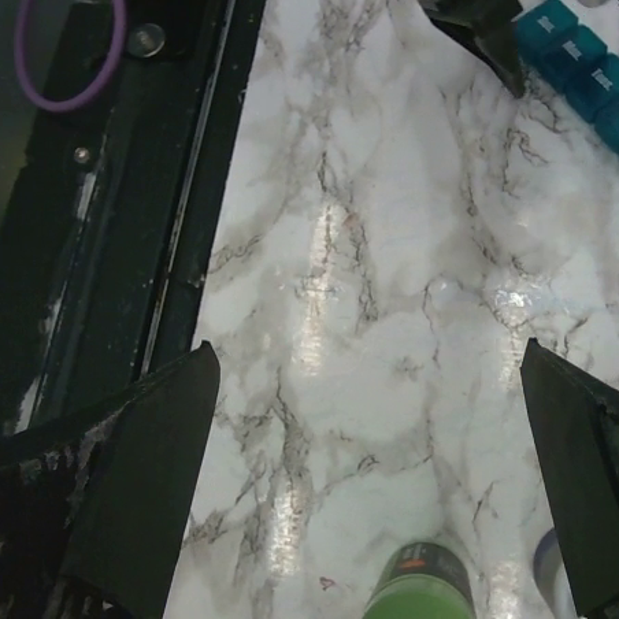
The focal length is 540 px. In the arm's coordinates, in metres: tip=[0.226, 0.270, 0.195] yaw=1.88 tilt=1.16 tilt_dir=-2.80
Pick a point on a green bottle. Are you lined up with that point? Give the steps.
Green bottle: pixel (421, 585)
Going straight down, the gripper lands at: (402, 412)
Gap right in the image ≈ 0.012 m
Gap up in the image ≈ -0.074 m
Image right, in the arm's axes = (cos(yaw), sin(yaw)) = (cos(1.88), sin(1.88)) = (-0.304, 0.953)
Image up, in the arm's axes = (-sin(yaw), cos(yaw)) = (-0.953, -0.304)
Move = gap right · image right + gap up · image up = 0.012 · (-0.304, 0.953) + (-0.074) · (-0.953, -0.304) = (0.067, 0.034) m
Goal = tip + move = (0.226, 0.270) + (0.067, 0.034) = (0.293, 0.304) m
Distance to move = √(0.067² + 0.034²) = 0.075 m
Lined up (within 0.02 m)? 0.075 ≥ 0.02, so no
